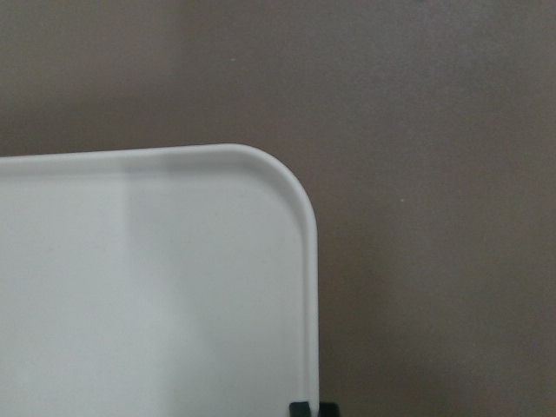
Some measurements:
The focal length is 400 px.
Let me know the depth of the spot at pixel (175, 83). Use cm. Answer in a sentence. From the lens, the spot at pixel (175, 83) is about 25.0 cm away.
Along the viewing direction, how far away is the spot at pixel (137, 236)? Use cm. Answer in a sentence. In camera coordinates, the spot at pixel (137, 236) has a depth of 20.8 cm.
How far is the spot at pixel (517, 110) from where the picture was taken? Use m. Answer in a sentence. Along the camera's viewing axis, the spot at pixel (517, 110) is 0.213 m out.
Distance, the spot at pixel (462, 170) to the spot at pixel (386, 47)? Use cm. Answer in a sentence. From the spot at pixel (462, 170) to the spot at pixel (386, 47) it is 8.1 cm.
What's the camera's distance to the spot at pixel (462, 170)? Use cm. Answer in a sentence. The spot at pixel (462, 170) appears at a camera distance of 22.1 cm.
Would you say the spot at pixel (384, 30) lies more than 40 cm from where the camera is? no
